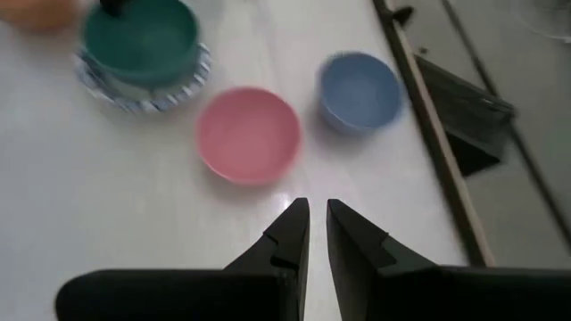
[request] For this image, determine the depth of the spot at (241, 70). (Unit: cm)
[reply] 53.2 centimeters
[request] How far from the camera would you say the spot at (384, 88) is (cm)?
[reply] 51.7 centimeters
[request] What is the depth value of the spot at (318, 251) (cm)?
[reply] 43.9 centimeters
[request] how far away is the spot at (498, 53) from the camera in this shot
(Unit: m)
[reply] 1.910 meters
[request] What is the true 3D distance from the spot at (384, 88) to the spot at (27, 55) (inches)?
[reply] 23.4 inches
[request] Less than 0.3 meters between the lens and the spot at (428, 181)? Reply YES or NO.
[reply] NO
